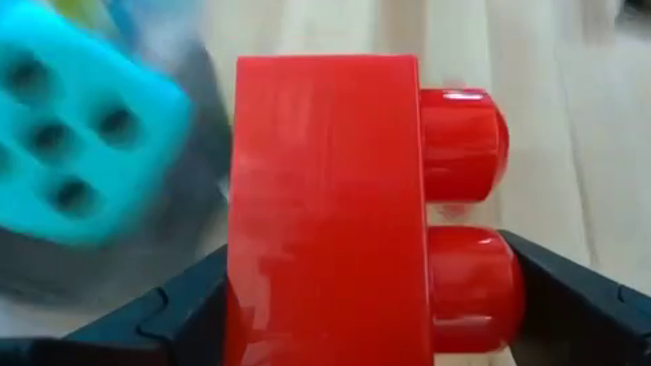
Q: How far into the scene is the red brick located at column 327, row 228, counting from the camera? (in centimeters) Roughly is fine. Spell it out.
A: Eight centimetres.
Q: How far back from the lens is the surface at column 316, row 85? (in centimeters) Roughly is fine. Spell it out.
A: Eight centimetres.
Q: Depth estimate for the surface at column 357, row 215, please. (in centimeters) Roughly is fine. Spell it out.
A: Eight centimetres.
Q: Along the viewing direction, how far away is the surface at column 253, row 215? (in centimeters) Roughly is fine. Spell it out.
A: Eight centimetres.
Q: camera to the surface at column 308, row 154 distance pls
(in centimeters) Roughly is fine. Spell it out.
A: Eight centimetres.
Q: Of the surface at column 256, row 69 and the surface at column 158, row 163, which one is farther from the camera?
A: The surface at column 158, row 163.
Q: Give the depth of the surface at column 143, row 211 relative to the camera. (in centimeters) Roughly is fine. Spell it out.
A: Nineteen centimetres.
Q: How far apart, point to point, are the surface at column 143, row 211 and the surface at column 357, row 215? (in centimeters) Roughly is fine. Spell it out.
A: Fourteen centimetres.
